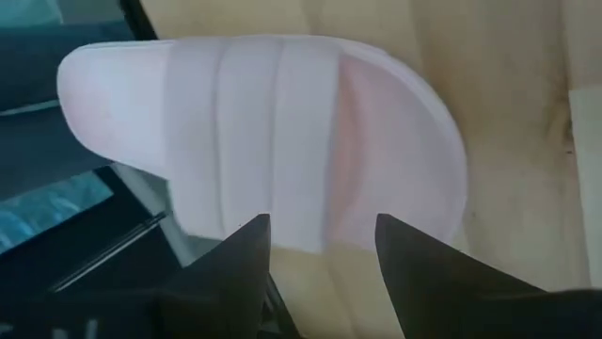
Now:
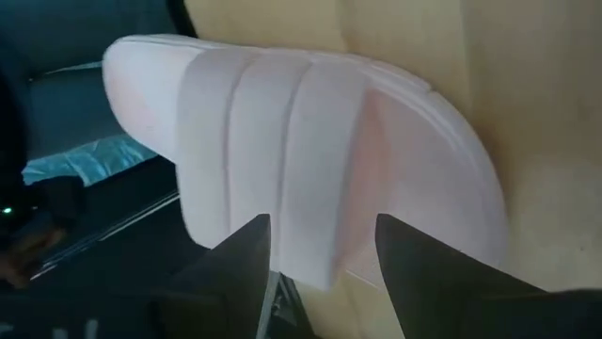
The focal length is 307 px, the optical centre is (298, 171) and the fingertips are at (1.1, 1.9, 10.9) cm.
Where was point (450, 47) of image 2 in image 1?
[399, 16]
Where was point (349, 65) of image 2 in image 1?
[318, 38]
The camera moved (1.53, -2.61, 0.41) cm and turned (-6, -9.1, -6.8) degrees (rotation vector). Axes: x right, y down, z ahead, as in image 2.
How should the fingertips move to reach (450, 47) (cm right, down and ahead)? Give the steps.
In image 1: (399, 16)
Lens distortion: small
Without the rotation = (399, 16) rotated by (6, 9.1, 6.8) degrees = (488, -23)
Parallax in y = -23 - 47 = -70 px
Pixels from centre = -23 - 171 = -194 px
Depth = (focal length * move down - pixels from centre * move ahead) / parallax = (307 * (-2.61) - (-194) * 0.41) / (-70) = (-801.27 - (-79.54)) / (-70) = -721.73 / (-70) = 10.3 cm
Right of the camera = (x - centre x) * depth / focal length = (450 - 298) * 10.3 / 307 = 5.1 cm
Down from the camera = (y - centre y) * depth / focal length = (47 - 171) * 10.3 / 307 = -4.2 cm
Offset = (right, down, depth) - fingertips = (5.1, -4.2, 10.3) - (1.1, 1.9, 10.9) = (4.0, -6.1, -0.6) cm
Would closing now pinch that exact spot? no
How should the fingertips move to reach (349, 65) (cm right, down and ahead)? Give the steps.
In image 1: (318, 38)
Lens distortion: small
Without the rotation = (318, 38) rotated by (6, 9.1, 6.8) degrees = (389, 0)
Parallax in y = 0 - 65 = -65 px
Pixels from centre = 0 - 171 = -171 px
Depth = (focal length * move down - pixels from centre * move ahead) / parallax = (307 * (-2.61) - (-171) * 0.41) / (-65) = (-801.27 - (-70.11)) / (-65) = -731.16 / (-65) = 11.2 cm
Right of the camera = (x - centre x) * depth / focal length = (349 - 298) * 11.2 / 307 = 1.9 cm
Down from the camera = (y - centre y) * depth / focal length = (65 - 171) * 11.2 / 307 = -3.9 cm
Offset = (right, down, depth) - fingertips = (1.9, -3.9, 11.2) - (1.1, 1.9, 10.9) = (0.8, -5.8, 0.3) cm
Would closing now pinch that exact spot? no
